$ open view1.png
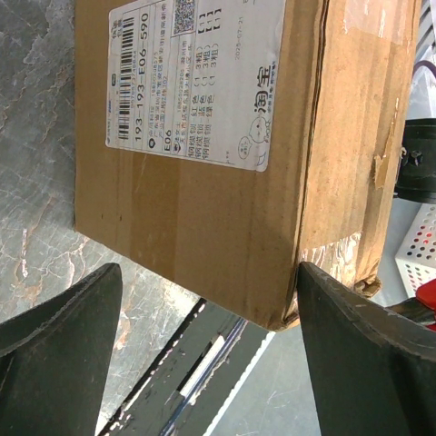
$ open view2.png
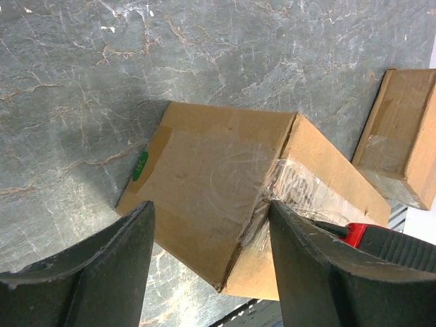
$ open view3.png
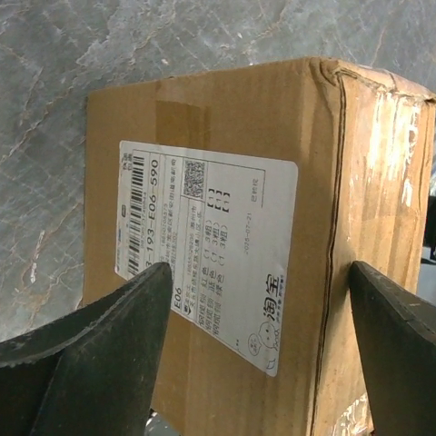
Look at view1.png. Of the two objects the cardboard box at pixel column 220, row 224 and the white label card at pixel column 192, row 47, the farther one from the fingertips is the white label card.
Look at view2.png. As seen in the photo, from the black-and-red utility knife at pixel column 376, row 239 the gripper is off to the left.
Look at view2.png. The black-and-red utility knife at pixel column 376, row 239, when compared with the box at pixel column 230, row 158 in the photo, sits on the right.
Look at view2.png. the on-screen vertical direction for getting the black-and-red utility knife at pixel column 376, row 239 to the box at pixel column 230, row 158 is up
